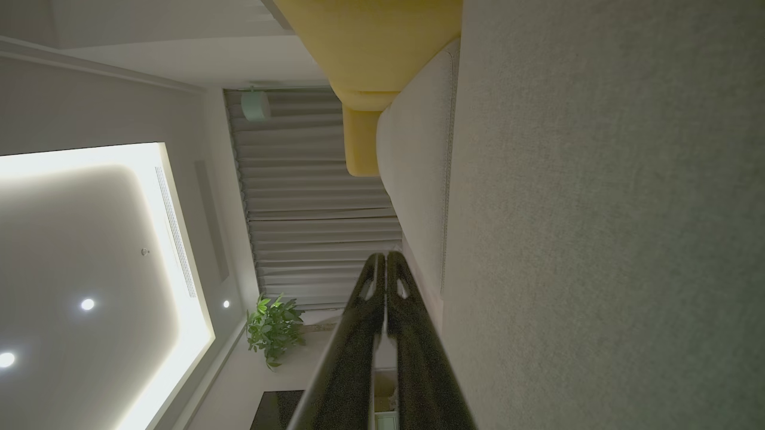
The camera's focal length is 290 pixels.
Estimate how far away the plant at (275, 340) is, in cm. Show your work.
Real size ≈ 75.7 cm
Opposite edges: (273, 301), (277, 366)
Apparent size = √((277 − 273)² + (366 − 301)²) = 65 px
Distance = focal length × real size ÷ apparent size = 290 × 75.7 ÷ 65 = 337.7 cm
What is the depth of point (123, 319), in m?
2.310
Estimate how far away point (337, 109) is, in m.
3.533
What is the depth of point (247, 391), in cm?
306.3
